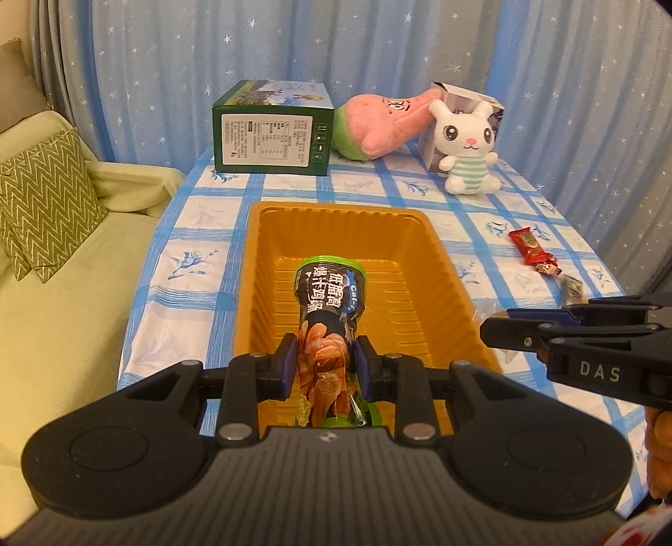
[request] Which of the two, point (137, 173) or point (256, 243), is further from the camera?
[reply] Point (137, 173)
[request] Which of the two, point (227, 95) or point (322, 25), is further from the camera?
[reply] Point (322, 25)
[request] Which of the two, point (382, 54) or point (87, 195), is further from the camera?
[reply] Point (87, 195)
[request] Please verify whether the lens is less than 43 inches from point (224, 201). Write 1 for yes and 0 for no.
[reply] 1
[request] Distance from point (87, 195) to point (256, 243)?
[reply] 37.1 inches
